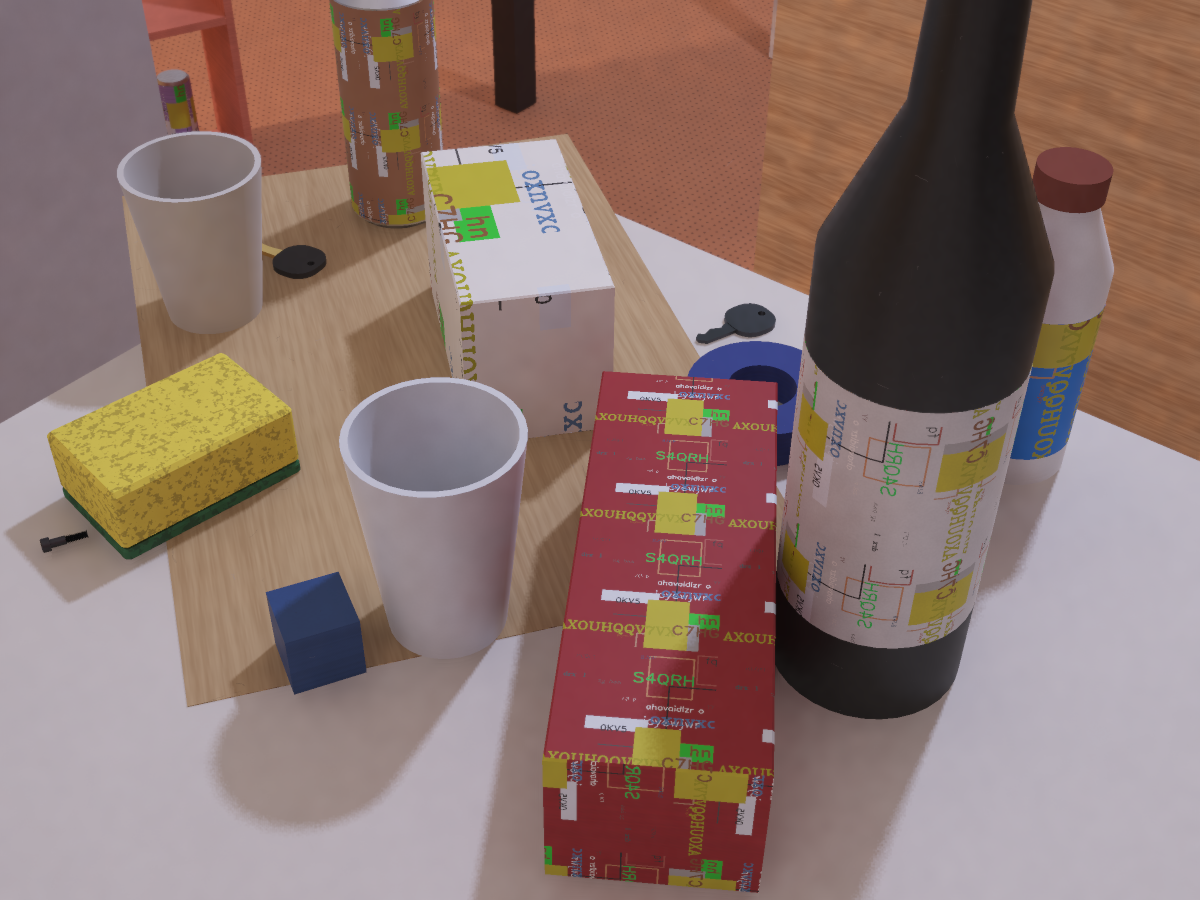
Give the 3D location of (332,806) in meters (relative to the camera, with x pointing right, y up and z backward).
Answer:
(-0.096, -0.128, -0.545)

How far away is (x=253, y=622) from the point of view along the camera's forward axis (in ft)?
2.01

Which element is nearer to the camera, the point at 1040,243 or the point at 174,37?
the point at 1040,243

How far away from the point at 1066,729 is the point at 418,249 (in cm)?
43.0

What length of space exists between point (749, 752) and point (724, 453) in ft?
0.48

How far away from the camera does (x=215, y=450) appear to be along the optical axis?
0.64 metres

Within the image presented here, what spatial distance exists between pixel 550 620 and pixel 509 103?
6.829 ft

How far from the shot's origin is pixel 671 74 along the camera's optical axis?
271.2cm

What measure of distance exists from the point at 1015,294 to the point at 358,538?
311mm

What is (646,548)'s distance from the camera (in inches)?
21.91

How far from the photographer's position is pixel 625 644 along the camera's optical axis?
1.707 ft

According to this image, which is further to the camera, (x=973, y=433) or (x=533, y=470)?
(x=533, y=470)

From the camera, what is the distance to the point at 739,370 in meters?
0.71

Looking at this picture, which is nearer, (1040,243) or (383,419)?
(1040,243)

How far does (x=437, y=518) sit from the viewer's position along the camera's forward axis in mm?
538

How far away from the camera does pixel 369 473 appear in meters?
0.58

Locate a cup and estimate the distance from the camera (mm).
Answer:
(203, 231), 717 mm

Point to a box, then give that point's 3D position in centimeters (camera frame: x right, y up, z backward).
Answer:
(519, 280), at (-3.5, 7.4, -66.1)

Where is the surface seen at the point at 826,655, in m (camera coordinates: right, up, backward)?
(0.084, -0.077, -0.565)
